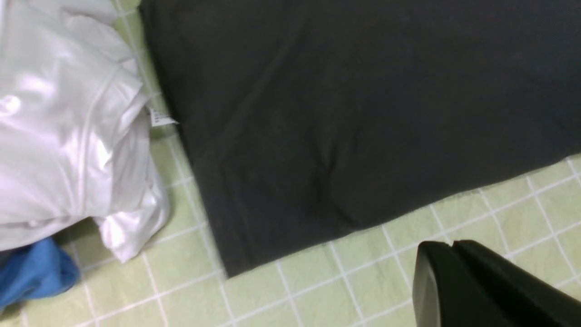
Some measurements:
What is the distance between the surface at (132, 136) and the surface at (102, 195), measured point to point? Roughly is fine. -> 5 cm
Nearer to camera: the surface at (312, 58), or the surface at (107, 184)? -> The surface at (107, 184)
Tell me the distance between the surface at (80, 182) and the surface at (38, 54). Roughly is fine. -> 8 cm
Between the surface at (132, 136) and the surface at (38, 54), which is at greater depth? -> The surface at (132, 136)
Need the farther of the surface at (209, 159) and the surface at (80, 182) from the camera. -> The surface at (209, 159)
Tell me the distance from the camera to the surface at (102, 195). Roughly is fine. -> 28 cm
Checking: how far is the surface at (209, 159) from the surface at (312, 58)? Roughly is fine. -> 13 cm
